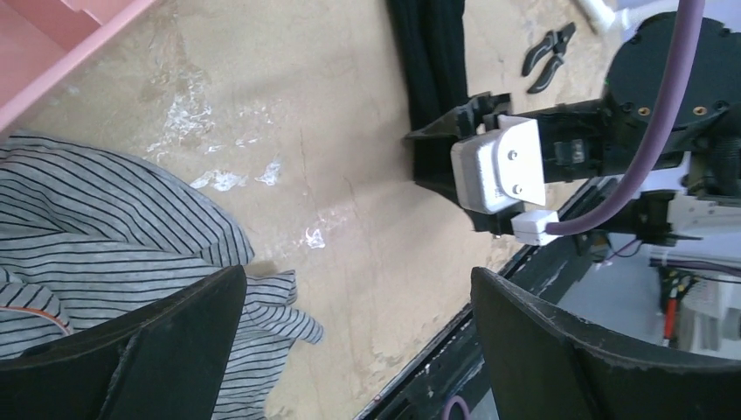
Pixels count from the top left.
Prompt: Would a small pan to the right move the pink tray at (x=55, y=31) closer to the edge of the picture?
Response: yes

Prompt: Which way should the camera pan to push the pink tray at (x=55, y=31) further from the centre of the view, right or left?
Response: right

